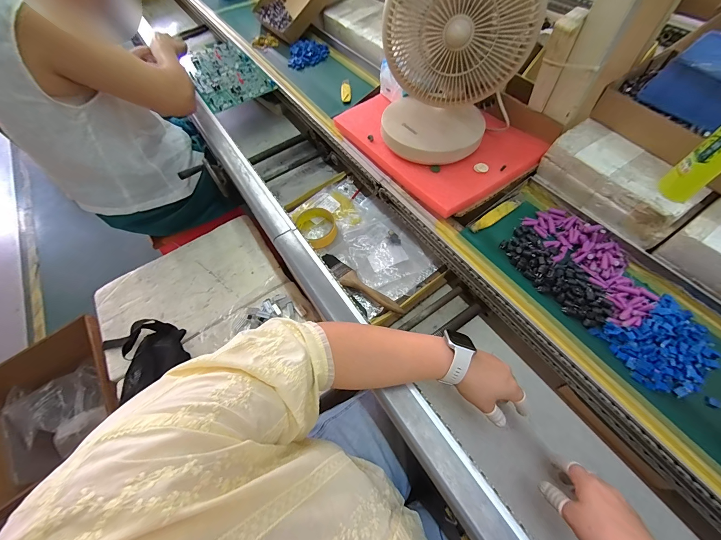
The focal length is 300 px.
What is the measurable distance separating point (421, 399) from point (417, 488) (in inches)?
10.65

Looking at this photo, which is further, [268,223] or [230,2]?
[230,2]

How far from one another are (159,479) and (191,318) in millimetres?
632

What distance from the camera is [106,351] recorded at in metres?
0.695

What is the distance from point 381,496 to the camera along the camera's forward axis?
0.322 metres

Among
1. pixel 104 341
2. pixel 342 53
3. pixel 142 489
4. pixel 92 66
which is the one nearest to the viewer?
pixel 142 489

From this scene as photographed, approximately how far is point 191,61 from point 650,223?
1.183 meters

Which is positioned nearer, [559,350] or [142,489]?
[142,489]

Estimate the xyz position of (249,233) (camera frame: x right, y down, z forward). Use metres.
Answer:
(-0.310, -0.102, 0.845)

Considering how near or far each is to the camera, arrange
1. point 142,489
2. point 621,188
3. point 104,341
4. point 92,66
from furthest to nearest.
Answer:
point 104,341
point 92,66
point 621,188
point 142,489

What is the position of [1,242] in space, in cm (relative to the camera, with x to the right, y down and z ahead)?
(-176.6, -13.5, 149.4)

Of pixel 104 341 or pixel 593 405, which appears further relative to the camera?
pixel 104 341

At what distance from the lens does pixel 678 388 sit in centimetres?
37.1

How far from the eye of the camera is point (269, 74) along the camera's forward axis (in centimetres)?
83.6

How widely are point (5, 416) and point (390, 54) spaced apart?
1.176 m

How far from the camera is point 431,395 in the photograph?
49.6 centimetres

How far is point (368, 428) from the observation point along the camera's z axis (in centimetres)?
52.7

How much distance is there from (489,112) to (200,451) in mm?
676

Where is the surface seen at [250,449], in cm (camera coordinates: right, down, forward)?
(-8.6, 14.1, 23.8)

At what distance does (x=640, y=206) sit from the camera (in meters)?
0.462

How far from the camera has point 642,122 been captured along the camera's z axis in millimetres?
488

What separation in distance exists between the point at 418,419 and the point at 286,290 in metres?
0.463

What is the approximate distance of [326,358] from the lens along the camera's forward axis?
36.9 centimetres
